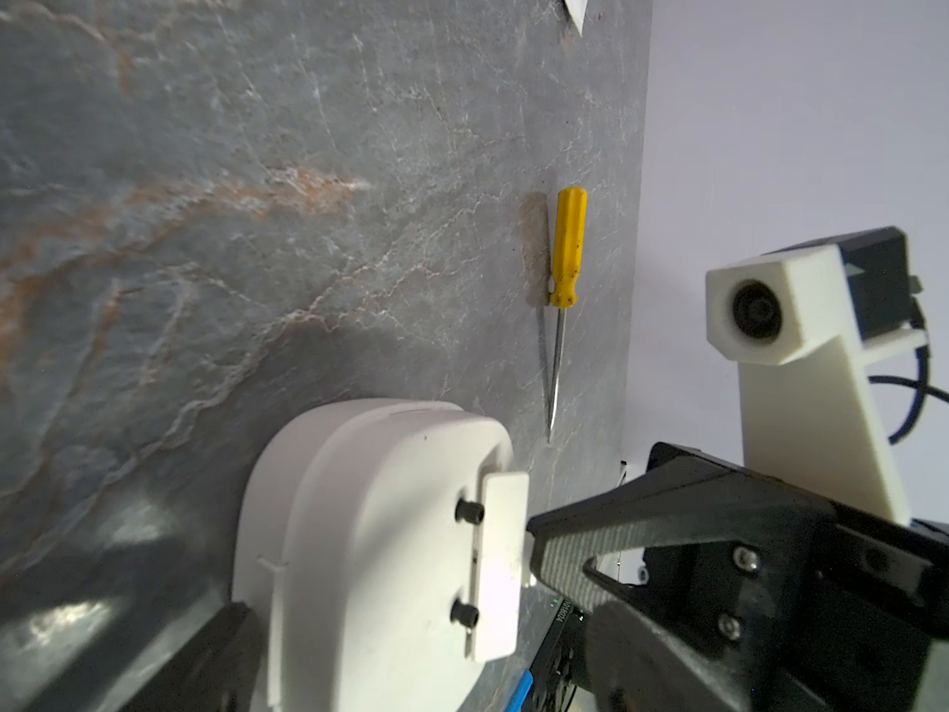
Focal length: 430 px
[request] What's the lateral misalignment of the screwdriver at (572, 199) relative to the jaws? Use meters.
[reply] right by 0.093
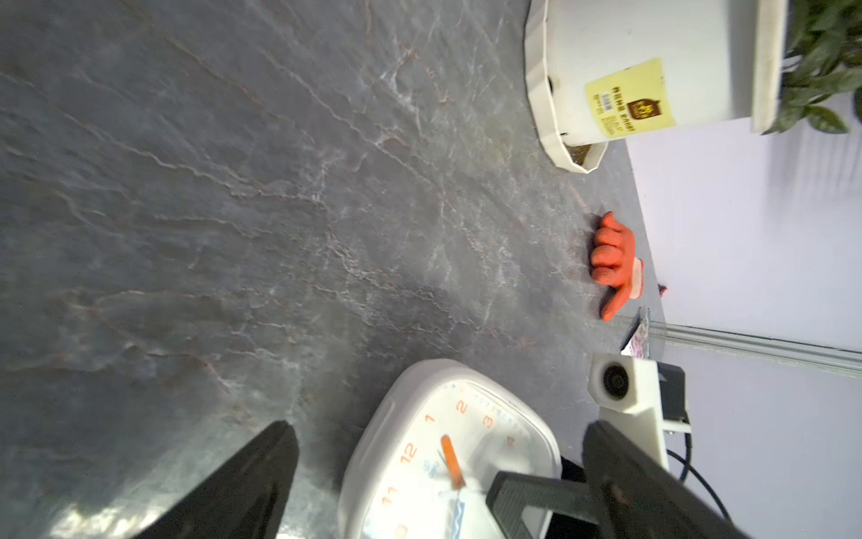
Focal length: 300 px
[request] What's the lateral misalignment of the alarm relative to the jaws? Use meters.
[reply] right by 0.008
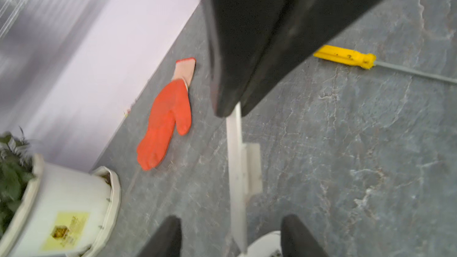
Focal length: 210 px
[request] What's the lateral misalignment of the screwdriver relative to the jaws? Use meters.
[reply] right by 0.135
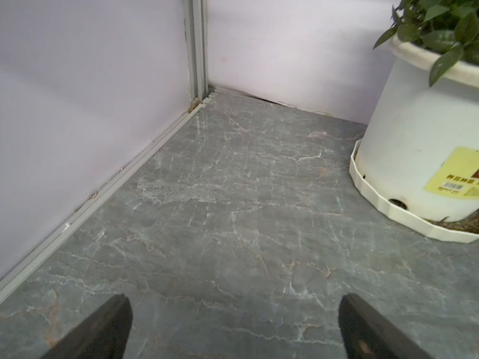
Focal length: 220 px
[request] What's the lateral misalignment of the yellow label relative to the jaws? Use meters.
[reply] right by 0.212
